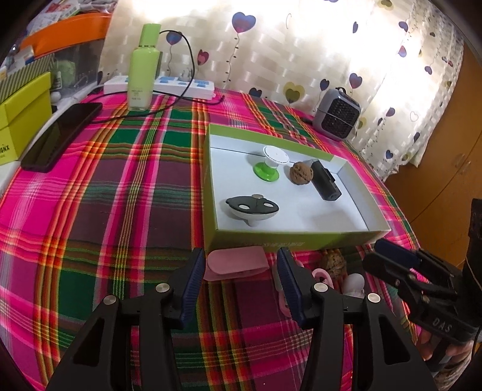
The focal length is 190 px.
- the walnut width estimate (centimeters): 3.1
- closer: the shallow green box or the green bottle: shallow green box
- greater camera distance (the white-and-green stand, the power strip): power strip
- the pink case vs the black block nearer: pink case
